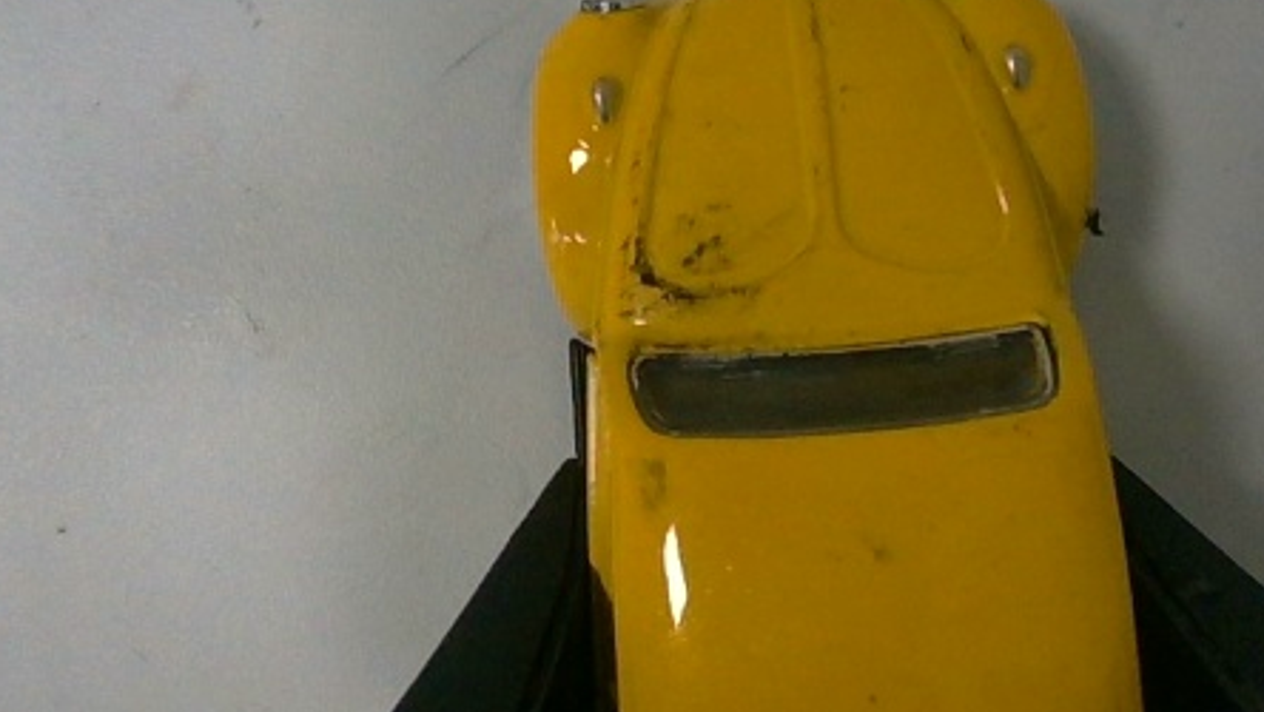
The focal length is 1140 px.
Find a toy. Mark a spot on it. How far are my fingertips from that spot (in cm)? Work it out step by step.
Where the fingertips would meet: pixel (781, 499), depth ~ 10.0 cm
Toy: pixel (835, 405), depth ~ 7.9 cm
Forward = object depth - fingertip depth = 7.9 - 10.0 = -2.1 cm
Right of the fingertips ~ 0.2 cm
Down from the fingertips ~ -1.1 cm
Straight-line distance = sqrt(forward**2 + right**2 + down**2) = sqrt((-2.1)**2 + 0.2**2 + (-1.1)**2) = 2.4 cm
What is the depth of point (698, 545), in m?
0.074
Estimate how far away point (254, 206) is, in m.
0.116
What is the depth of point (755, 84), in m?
0.089
